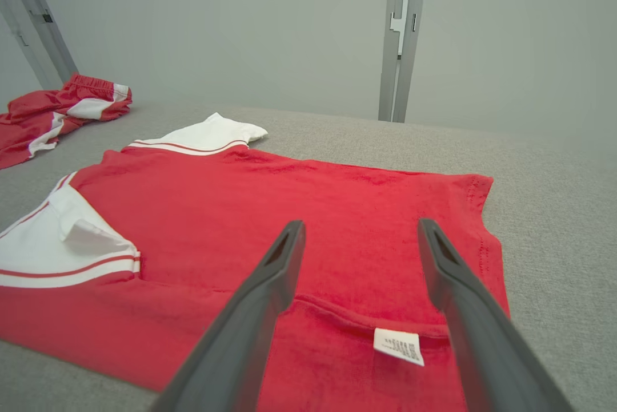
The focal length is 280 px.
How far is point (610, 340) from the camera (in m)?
0.188
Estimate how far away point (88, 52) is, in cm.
81.3
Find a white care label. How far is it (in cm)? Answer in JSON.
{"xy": [398, 346], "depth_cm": 15.9}
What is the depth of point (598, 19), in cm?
56.1
